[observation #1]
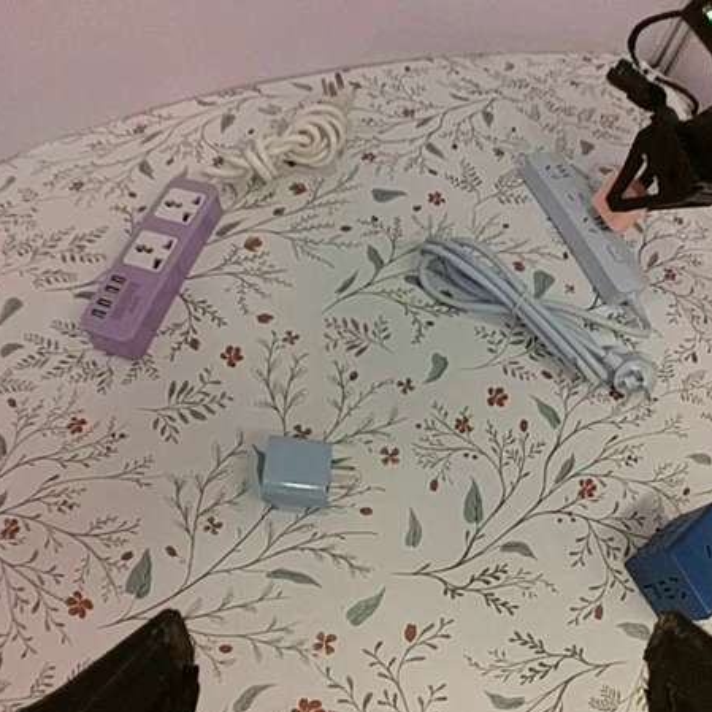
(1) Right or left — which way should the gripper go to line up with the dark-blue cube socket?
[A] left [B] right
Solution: [B]
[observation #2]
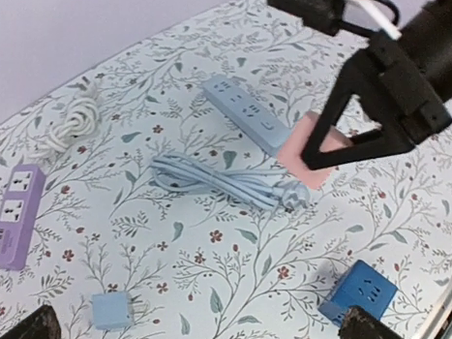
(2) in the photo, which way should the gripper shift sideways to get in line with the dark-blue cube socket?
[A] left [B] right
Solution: [B]
